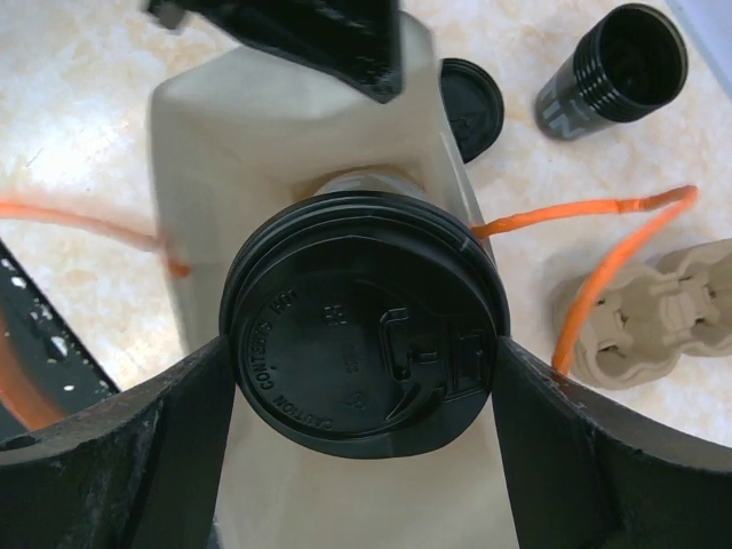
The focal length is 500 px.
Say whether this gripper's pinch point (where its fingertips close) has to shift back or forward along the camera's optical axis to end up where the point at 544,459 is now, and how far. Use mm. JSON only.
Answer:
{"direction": "back", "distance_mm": 50}

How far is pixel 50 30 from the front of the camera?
1.409 feet

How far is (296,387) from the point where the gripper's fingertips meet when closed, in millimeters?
23

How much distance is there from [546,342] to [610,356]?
61 millimetres

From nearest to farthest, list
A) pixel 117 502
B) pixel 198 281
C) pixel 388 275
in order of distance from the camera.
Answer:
pixel 117 502 → pixel 388 275 → pixel 198 281

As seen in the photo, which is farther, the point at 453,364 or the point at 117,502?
the point at 453,364

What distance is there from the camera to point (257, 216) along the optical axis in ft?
0.769

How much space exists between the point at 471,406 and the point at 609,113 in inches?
14.43

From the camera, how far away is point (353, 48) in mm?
177

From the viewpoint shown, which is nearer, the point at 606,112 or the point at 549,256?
the point at 606,112

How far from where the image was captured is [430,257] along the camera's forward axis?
12.8cm

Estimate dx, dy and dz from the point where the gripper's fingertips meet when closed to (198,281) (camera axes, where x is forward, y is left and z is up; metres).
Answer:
(0.095, 0.082, 0.018)

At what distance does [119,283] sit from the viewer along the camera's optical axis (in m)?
0.425

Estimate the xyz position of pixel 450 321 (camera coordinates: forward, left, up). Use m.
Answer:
(0.134, -0.023, -0.013)

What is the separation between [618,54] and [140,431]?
0.499m

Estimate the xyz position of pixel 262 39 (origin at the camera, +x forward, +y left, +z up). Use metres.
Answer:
(0.166, 0.034, 0.078)

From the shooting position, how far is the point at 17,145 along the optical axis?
0.418 metres

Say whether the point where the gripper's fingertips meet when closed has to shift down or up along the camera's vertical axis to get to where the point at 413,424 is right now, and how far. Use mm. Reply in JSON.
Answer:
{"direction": "down", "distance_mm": 24}

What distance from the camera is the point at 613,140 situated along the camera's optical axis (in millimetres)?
530

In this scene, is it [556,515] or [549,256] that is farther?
[549,256]

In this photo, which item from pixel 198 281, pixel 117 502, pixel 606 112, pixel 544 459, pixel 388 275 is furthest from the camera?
pixel 606 112

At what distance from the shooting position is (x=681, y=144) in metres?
0.546

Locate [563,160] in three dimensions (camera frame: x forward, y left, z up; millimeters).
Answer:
(515, -208, 120)

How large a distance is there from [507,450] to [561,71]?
0.421m

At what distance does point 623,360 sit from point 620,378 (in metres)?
0.026

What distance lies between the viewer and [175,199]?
8.99 inches
